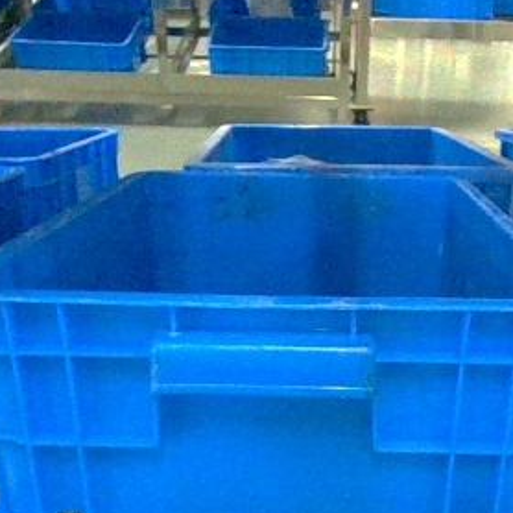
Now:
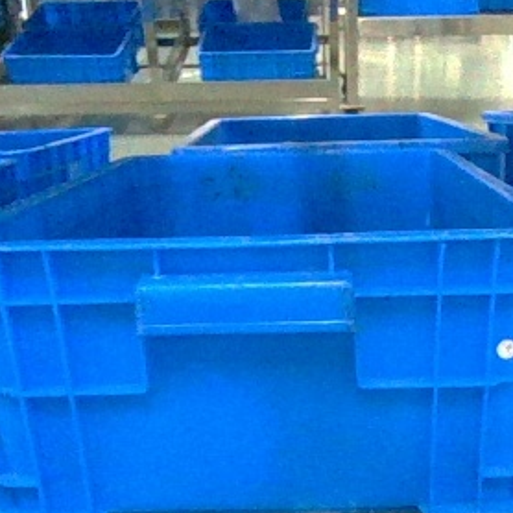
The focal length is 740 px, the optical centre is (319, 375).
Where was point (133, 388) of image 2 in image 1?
[144, 442]
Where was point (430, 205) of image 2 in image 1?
[442, 233]
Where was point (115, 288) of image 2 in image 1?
[130, 343]
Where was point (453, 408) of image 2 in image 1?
[468, 474]
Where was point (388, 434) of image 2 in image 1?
[401, 496]
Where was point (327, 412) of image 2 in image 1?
[340, 472]
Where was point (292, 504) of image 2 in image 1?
out of view
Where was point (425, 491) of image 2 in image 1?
out of view
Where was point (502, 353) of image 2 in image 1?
out of view
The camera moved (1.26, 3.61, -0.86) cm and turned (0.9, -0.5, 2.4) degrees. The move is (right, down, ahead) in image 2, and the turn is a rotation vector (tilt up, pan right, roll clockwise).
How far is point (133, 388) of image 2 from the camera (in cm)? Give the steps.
In image 1: (144, 442)
Lens distortion: small
Without the rotation = (144, 442) rotated by (-0.9, 0.5, -2.4) degrees = (154, 461)
Shift in y = 461 - 388 = 73 px
Pixels from centre = 461 - 375 = 86 px
Depth = (focal length * move down - pixels from centre * move ahead) / shift = (740 * 3.61 - 86 * (-0.86)) / 73 = (2671.4 - (-73.96)) / 73 = 2745.36 / 73 = 37.6 cm
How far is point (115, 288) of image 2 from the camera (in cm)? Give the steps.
In image 1: (130, 343)
Lens distortion: small
Without the rotation = (130, 343) rotated by (-0.9, 0.5, -2.4) degrees = (136, 362)
Shift in y = 362 - 288 = 74 px
Pixels from centre = 362 - 375 = -13 px
Depth = (focal length * move down - pixels from centre * move ahead) / shift = (740 * 3.61 - (-13) * (-0.86)) / 74 = (2671.4 - 11.18) / 74 = 2660.22 / 74 = 35.9 cm
